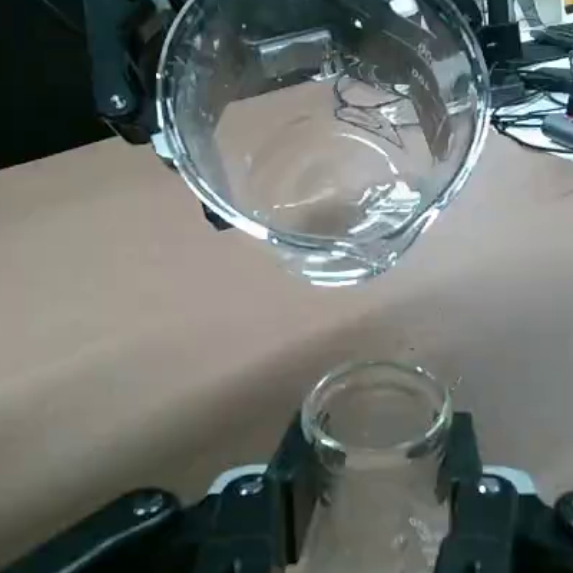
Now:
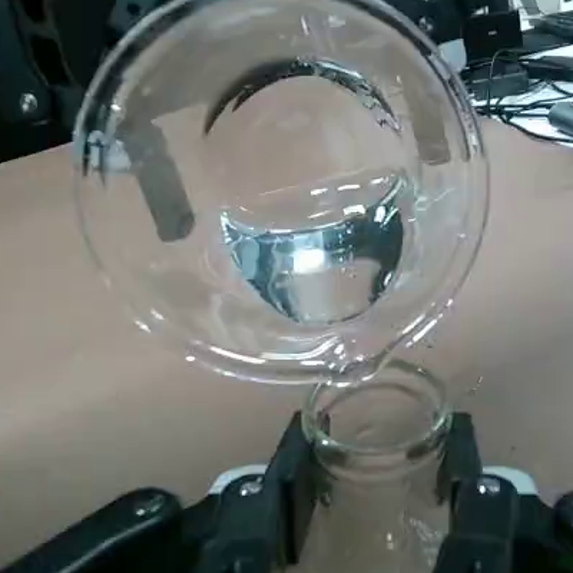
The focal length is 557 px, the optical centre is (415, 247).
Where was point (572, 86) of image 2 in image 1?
[566, 97]
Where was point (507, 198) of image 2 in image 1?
[497, 206]
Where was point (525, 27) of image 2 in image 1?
[525, 39]
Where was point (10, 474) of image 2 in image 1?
[5, 465]
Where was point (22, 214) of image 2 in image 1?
[28, 216]
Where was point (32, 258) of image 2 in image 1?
[36, 259]
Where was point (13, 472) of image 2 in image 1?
[8, 462]
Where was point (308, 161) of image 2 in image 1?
[277, 168]
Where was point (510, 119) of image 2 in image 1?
[505, 129]
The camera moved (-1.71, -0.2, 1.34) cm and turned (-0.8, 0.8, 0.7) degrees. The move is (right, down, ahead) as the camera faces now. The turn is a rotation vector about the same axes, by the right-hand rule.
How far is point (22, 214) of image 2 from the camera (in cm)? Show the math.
Same point in image 1: (28, 216)
Lens distortion: small
Without the rotation = (28, 216) rotated by (0.8, -0.8, -0.7) degrees = (16, 213)
Parallax in x = 16 − 22 = -6 px, too small to triangulate
Depth by eye ≈ 77.0 cm
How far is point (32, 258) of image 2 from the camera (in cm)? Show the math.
Same point in image 1: (36, 259)
Lens distortion: small
Without the rotation = (36, 259) rotated by (0.8, -0.8, -0.7) degrees = (25, 256)
Parallax in x = 25 − 32 = -7 px, too small to triangulate
Depth by eye ≈ 63.5 cm
